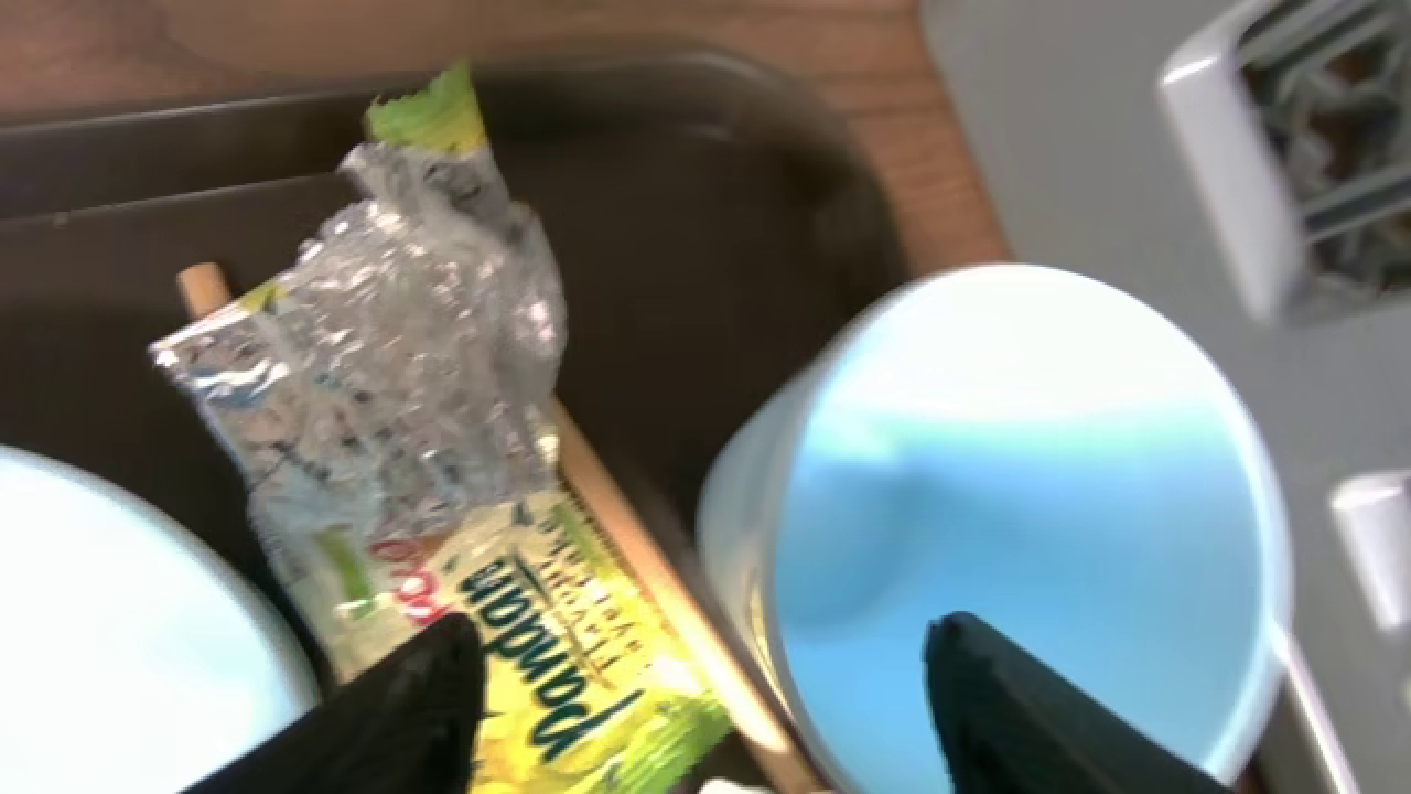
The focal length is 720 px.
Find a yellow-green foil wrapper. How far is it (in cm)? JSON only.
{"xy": [419, 442], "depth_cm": 13.7}
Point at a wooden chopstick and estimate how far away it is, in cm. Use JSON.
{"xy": [640, 576], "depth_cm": 15.6}
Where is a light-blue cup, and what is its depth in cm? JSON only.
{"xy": [1015, 530], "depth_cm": 14.6}
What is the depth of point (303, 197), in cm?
15.7
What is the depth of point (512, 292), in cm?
11.9
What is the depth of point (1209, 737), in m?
0.105
